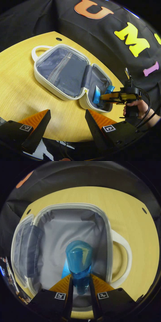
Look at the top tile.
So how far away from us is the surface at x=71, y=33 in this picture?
20.5 inches
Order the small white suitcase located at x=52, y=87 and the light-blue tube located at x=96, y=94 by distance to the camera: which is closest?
the small white suitcase
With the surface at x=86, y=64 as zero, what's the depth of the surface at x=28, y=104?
-8.5 inches
